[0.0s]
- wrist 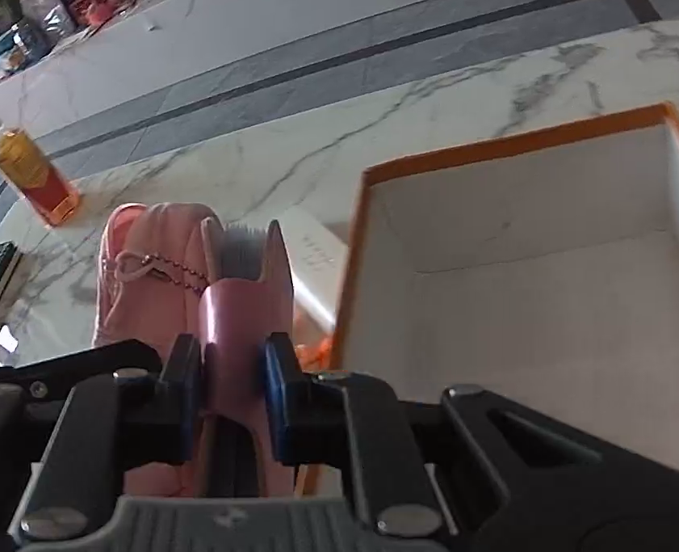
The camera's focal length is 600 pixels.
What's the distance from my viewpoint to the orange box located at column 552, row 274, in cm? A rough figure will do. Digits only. 41
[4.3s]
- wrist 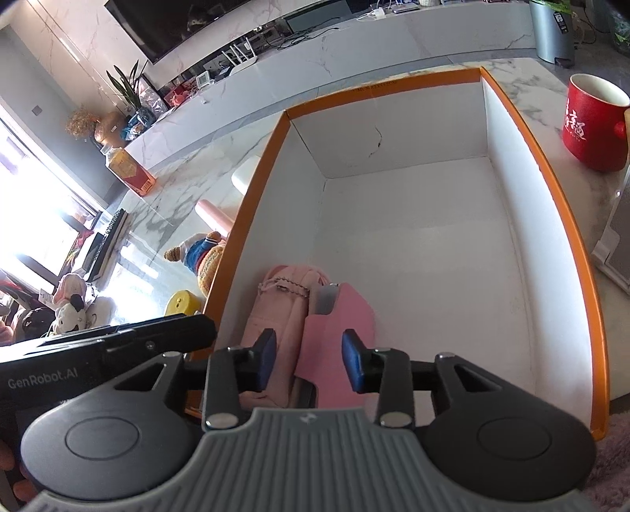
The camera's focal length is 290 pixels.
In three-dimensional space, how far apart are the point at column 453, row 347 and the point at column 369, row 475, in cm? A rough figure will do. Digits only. 18
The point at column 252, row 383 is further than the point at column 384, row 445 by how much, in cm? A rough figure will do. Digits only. 4
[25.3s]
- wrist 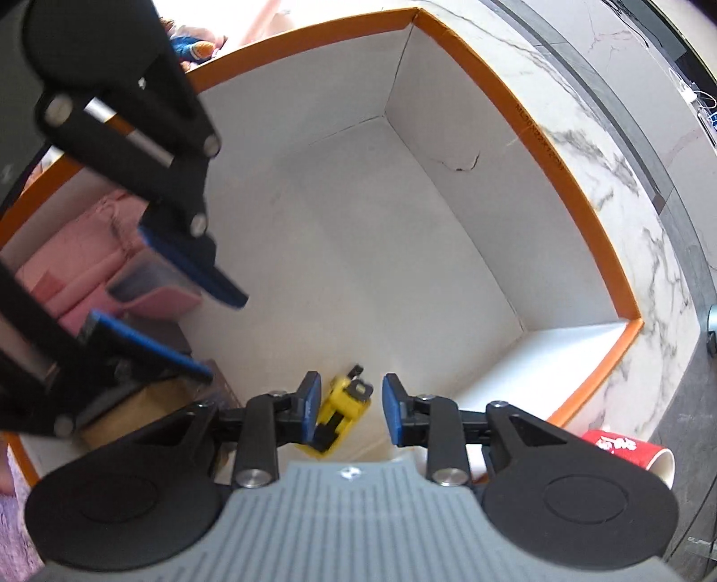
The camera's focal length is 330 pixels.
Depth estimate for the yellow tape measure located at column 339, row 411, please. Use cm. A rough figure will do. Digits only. 16
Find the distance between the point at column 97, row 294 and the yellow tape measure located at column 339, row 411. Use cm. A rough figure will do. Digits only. 13
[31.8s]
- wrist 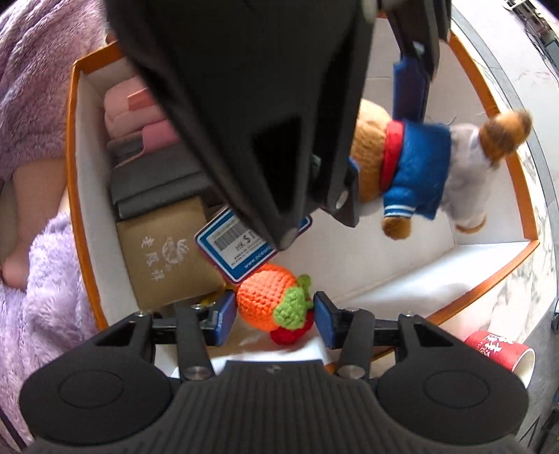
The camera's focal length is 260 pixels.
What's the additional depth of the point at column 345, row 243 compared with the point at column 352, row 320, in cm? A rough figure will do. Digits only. 16
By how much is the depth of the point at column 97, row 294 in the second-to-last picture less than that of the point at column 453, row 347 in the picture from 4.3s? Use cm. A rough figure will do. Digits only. 7
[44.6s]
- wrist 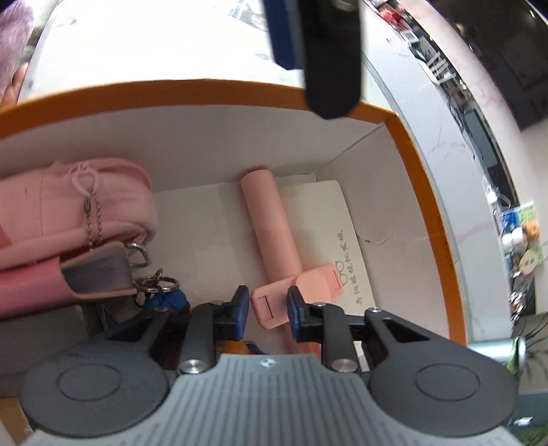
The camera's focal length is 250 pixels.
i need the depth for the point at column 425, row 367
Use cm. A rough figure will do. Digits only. 5
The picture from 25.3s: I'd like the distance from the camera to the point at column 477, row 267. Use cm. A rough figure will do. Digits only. 23
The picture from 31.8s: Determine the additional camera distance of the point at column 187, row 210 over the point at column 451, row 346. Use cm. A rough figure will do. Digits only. 13
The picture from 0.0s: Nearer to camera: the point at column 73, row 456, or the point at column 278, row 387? point at column 73, row 456
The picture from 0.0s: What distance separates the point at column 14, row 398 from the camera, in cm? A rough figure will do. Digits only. 8
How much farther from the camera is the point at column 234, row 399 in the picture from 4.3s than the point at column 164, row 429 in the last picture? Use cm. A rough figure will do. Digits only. 3
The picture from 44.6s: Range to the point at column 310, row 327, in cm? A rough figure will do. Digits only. 9
